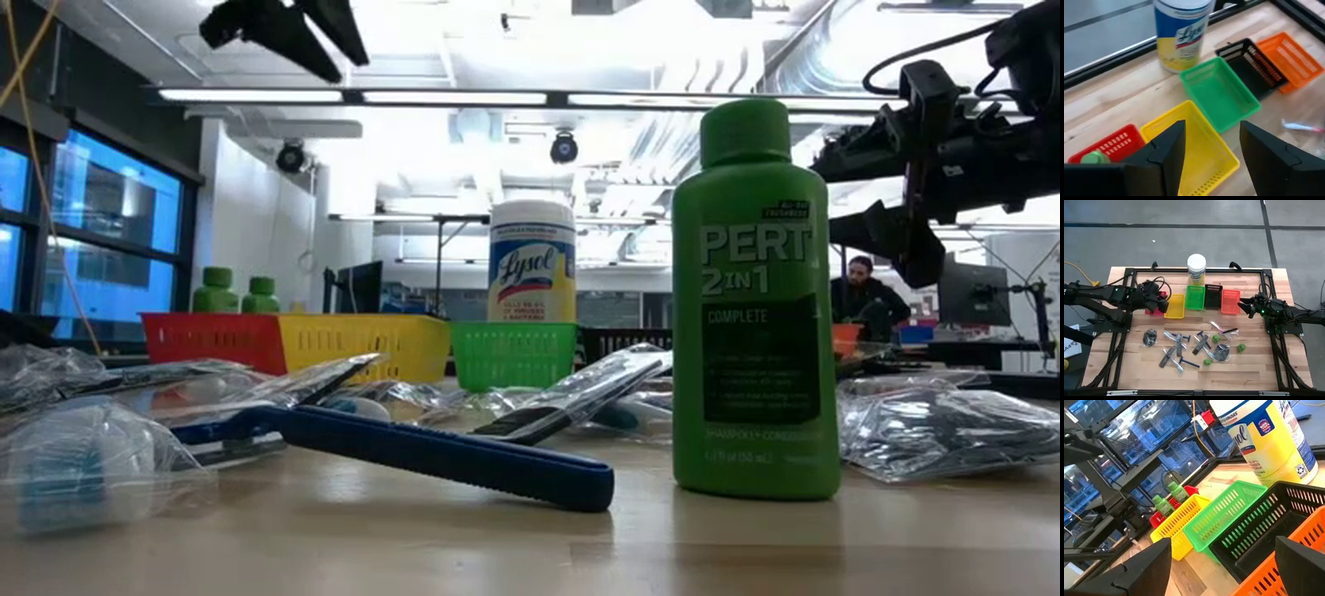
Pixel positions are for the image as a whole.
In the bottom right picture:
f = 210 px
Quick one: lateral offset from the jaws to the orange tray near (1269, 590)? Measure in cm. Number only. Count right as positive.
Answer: 5.6
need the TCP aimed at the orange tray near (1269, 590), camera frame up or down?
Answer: down
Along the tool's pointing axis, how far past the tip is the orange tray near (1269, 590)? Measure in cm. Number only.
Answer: 8.3
